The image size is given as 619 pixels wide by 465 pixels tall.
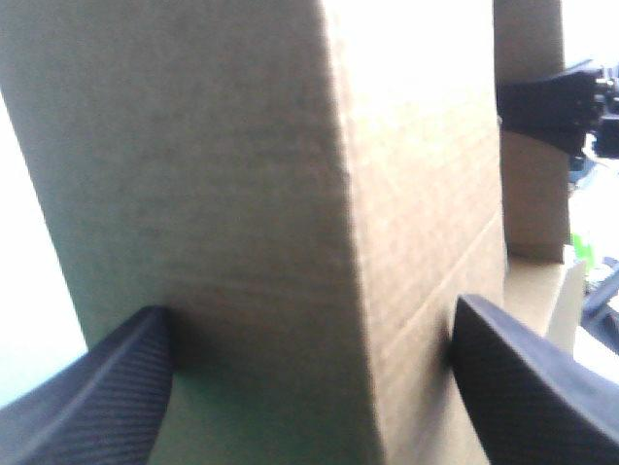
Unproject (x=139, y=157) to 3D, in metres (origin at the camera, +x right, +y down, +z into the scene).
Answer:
(-0.038, -0.017, 0.106)

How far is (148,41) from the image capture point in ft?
0.310

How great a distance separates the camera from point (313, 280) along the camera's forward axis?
0.090 meters

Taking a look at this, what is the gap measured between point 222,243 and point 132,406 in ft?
0.118

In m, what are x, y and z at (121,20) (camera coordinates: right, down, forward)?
(-0.038, -0.043, 0.097)

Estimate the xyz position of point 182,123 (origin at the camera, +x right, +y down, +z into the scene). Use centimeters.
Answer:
(-2.6, -2.2, 9.6)

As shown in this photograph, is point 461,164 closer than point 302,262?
No

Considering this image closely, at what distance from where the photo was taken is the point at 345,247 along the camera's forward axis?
0.084m

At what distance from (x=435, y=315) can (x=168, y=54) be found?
84mm

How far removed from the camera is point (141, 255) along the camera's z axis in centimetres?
11.8

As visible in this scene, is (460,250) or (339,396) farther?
(460,250)

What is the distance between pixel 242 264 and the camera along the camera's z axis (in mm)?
99

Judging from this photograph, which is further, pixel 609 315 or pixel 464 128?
pixel 609 315

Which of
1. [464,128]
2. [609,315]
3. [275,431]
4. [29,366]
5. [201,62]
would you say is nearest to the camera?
[201,62]

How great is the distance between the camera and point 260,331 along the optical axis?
10.2 centimetres

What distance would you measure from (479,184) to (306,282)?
0.294 ft

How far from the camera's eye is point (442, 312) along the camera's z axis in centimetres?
12.4

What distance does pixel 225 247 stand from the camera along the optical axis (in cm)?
10.0

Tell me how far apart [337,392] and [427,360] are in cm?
2.8

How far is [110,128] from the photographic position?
10.9 cm

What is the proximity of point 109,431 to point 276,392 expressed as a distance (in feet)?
0.111

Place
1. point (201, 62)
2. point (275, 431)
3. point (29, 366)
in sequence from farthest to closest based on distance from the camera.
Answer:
point (29, 366) → point (275, 431) → point (201, 62)

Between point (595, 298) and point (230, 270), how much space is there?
130.3 centimetres
